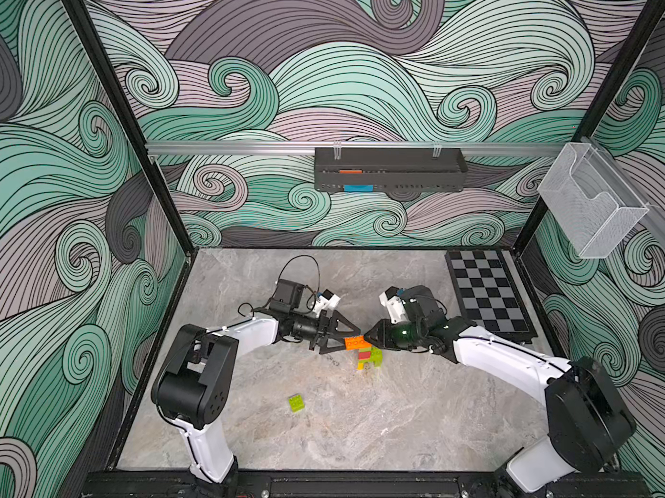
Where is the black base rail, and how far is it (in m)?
(386, 491), 0.762 m
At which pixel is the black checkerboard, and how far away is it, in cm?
(489, 294), 106.2 cm
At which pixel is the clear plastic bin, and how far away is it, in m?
(594, 206), 0.787 m
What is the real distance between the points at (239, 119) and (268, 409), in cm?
76.4
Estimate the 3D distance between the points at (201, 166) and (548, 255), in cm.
111.4
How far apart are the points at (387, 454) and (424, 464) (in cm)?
8.6
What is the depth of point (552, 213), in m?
0.925
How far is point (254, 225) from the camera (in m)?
1.230
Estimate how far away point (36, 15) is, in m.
0.650
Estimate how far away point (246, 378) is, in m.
0.927
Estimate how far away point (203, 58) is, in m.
0.818
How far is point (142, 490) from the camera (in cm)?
76.5
